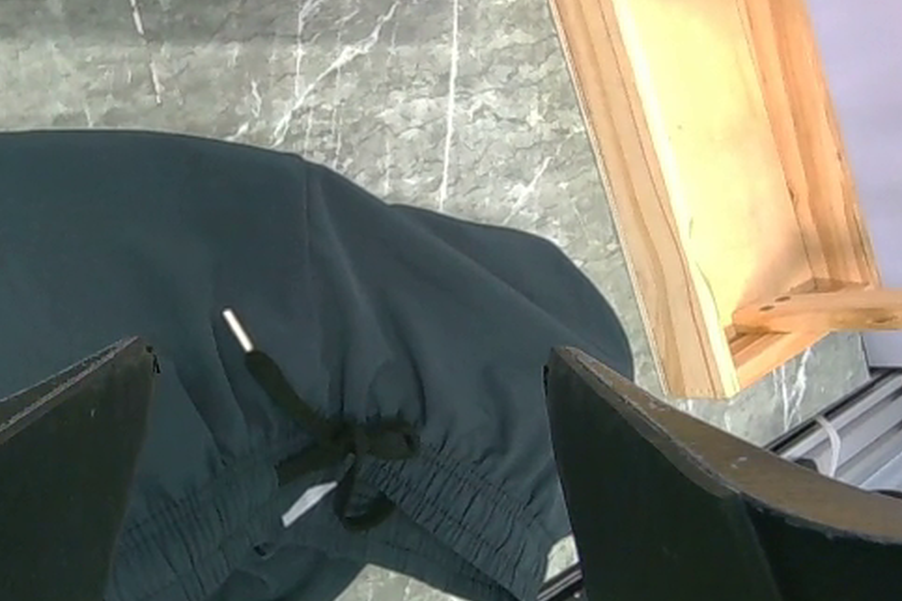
Measured against the claw, the black drawstring near [391, 437] lies right.
Counting only the direction the gripper points, the black drawstring near [391, 437] is ahead of the jaw tips by 0.078 m.
